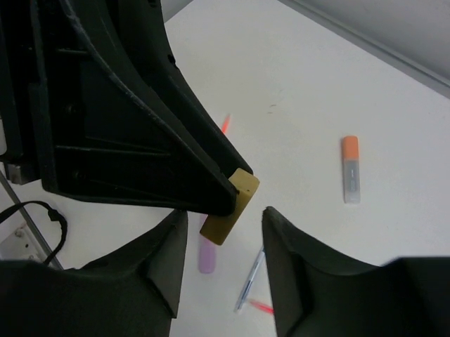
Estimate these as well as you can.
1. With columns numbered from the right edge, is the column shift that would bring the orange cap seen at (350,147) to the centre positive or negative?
positive
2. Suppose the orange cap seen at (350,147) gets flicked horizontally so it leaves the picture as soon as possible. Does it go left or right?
right
